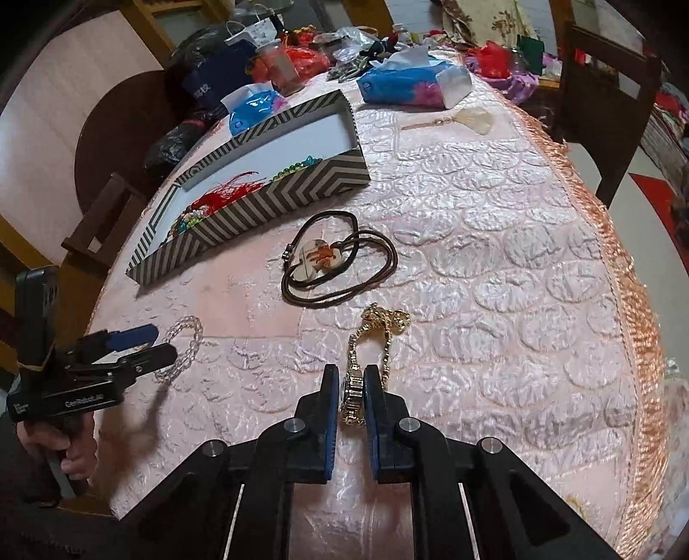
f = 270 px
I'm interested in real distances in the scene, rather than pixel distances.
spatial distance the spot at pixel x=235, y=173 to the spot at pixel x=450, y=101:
31.2 cm
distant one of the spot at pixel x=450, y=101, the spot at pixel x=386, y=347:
the spot at pixel x=450, y=101
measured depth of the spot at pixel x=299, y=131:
32.7 cm
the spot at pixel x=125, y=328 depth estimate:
27.1 cm
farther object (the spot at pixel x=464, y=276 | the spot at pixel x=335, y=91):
the spot at pixel x=335, y=91
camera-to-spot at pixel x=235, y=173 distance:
33.3 cm
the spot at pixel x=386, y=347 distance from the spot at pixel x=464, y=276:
6.1 cm
